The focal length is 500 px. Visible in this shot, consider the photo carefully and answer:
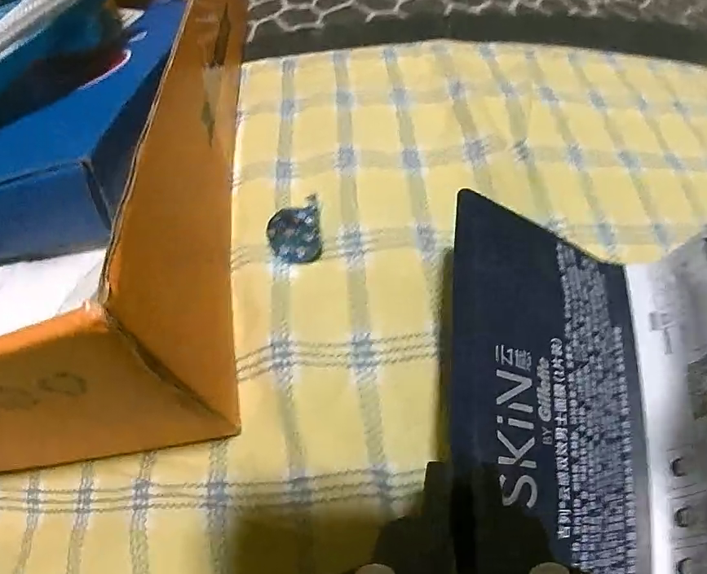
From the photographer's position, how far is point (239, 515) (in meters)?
0.150

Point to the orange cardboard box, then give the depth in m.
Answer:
(170, 216), 0.133 m

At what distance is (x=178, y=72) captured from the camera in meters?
0.140

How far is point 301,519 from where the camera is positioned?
0.484 feet

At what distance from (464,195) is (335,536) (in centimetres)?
11.8

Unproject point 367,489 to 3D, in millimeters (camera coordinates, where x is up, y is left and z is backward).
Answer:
(-64, -3, -151)

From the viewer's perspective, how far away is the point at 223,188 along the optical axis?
20.8cm

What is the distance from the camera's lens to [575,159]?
8.69 inches

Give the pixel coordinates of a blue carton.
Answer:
[15,192]

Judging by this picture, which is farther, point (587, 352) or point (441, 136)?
point (441, 136)

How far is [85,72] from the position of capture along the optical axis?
0.145m

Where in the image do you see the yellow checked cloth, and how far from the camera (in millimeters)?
(545,135), 229 millimeters

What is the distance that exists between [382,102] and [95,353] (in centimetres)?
19.6

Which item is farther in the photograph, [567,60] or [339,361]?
[567,60]

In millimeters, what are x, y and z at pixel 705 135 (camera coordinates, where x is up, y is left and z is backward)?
(96, -196, -231)

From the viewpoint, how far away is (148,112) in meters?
0.138

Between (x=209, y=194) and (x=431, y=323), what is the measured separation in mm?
95

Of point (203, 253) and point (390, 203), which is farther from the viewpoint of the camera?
point (390, 203)

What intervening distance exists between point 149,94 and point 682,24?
38.8 cm

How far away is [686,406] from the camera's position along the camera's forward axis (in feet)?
0.466
